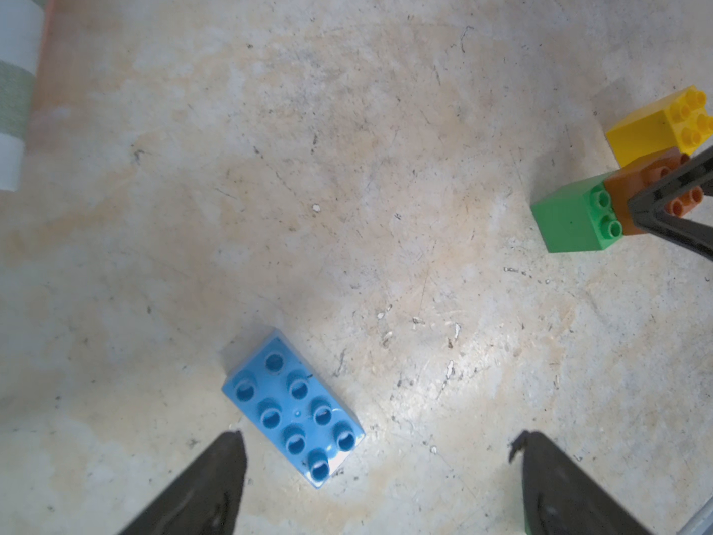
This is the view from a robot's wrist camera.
How far must you still advance to be level with the light blue brick located at (293, 411), in cm? Roughly is fine.
=> 4 cm
Which side of the fingers is the light blue brick located at (293, 411) on, and how far over, in cm? Roughly is fine.
=> Left: 3 cm
